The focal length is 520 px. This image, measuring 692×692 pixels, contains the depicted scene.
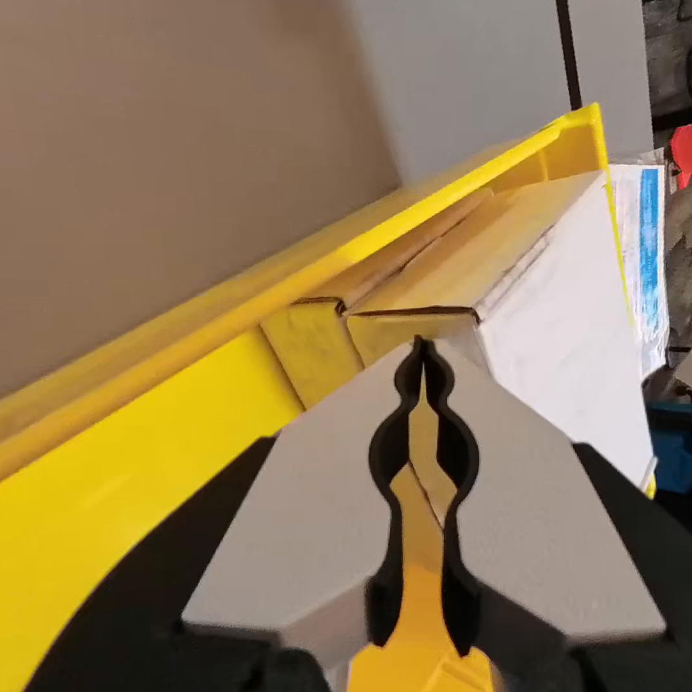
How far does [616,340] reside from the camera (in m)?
0.204

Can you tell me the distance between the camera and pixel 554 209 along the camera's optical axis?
7.03 inches

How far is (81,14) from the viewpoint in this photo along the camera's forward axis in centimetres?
18.5

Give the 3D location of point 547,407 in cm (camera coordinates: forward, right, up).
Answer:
(16.6, 7.0, -2.2)

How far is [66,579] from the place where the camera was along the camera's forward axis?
0.179 metres

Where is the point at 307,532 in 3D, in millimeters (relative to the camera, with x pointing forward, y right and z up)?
(76, -5, -28)

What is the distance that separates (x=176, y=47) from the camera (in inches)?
8.00

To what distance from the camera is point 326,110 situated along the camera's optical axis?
245mm

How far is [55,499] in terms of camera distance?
6.99 inches

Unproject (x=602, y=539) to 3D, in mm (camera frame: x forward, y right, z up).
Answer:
(68, 38, -29)

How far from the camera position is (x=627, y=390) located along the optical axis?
0.704 ft

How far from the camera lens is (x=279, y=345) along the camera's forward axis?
8.54 inches
